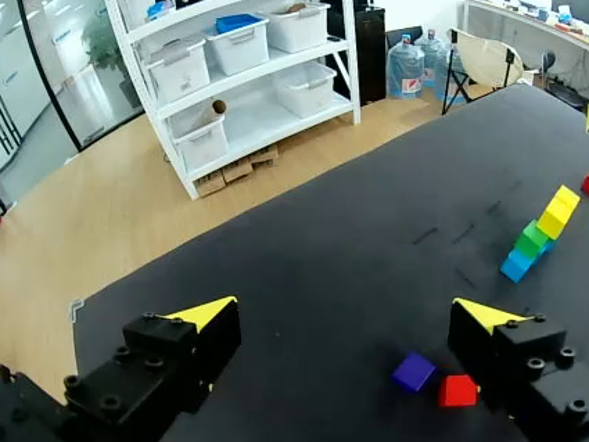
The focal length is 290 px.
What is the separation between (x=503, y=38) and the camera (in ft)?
6.44

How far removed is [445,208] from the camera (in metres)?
0.37

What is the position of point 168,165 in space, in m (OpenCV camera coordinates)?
(-0.900, -0.366, 1.900)

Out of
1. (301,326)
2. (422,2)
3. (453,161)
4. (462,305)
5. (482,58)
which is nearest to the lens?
(462,305)

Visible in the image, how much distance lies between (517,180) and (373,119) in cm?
153.8

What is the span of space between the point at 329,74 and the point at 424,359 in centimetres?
161.2

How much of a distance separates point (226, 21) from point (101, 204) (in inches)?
58.49

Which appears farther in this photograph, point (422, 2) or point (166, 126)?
point (422, 2)

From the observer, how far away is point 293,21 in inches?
47.06

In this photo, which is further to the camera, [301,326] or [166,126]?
[166,126]

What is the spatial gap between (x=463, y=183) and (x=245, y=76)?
1205 millimetres

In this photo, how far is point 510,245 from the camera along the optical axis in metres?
0.30

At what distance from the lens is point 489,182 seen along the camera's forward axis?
0.38m

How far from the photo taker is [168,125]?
1415 mm

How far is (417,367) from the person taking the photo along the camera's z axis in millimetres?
226

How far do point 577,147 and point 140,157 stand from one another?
2518 millimetres

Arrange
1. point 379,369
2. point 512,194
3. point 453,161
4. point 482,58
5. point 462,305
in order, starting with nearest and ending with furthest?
1. point 462,305
2. point 379,369
3. point 512,194
4. point 453,161
5. point 482,58

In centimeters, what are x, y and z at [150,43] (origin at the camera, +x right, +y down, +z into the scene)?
(-86.4, -95.2, 128.0)

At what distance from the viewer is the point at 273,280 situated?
354 millimetres

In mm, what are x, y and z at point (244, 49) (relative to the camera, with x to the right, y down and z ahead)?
(-265, -793, 1192)

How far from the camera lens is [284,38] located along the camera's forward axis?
1.27 m

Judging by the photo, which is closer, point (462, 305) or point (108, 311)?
point (462, 305)
